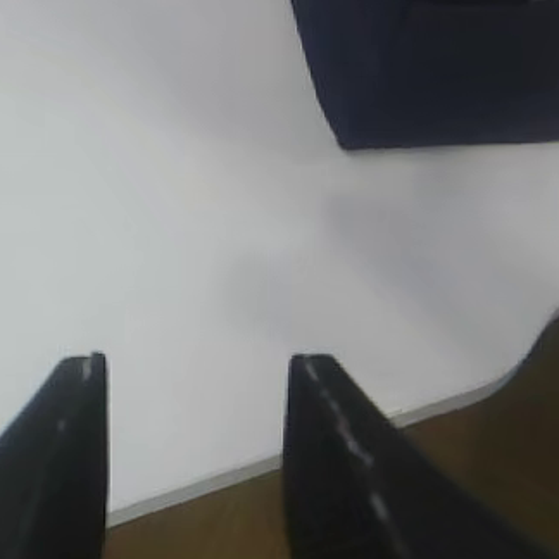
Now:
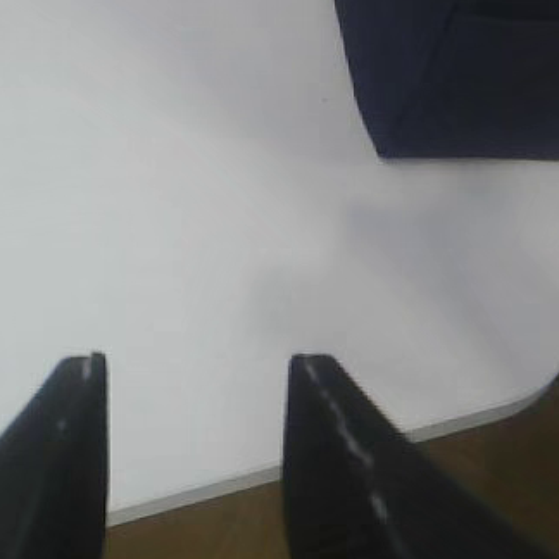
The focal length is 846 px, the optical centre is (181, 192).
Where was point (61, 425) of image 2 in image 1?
on the gripper
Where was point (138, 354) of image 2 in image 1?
[115, 360]
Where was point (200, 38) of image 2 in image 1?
[160, 41]
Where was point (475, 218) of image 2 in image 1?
[440, 205]
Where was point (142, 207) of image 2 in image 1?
[110, 213]
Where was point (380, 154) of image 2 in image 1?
[343, 146]
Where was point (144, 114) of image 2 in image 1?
[107, 120]
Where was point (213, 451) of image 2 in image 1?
[194, 452]
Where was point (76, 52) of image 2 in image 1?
[36, 61]
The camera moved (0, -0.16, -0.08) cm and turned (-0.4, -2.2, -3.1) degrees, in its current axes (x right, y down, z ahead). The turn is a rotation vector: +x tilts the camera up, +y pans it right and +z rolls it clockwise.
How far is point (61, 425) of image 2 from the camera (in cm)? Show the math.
Same point in image 1: it moves with the camera, so can't triangulate
Estimated depth ≈ 9.4 cm
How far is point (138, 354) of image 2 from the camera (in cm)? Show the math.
Same point in image 1: (115, 360)
Lens distortion: small
Without the rotation = (115, 360) rotated by (0.4, 2.2, 3.1) degrees = (139, 351)
Shift in y = 351 - 354 = -3 px, too small to triangulate
Estimated depth ≈ 37.3 cm
